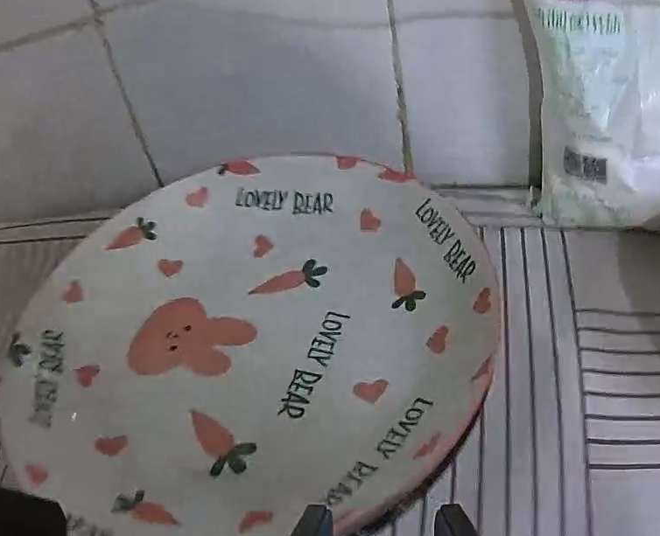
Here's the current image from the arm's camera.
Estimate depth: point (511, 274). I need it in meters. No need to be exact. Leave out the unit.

0.29

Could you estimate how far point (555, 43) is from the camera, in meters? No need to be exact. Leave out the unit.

0.25

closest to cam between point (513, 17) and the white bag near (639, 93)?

white bag near (639, 93)

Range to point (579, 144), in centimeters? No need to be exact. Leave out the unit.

27

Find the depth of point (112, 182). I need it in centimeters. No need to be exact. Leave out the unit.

39

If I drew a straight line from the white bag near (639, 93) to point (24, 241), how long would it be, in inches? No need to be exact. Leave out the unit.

14

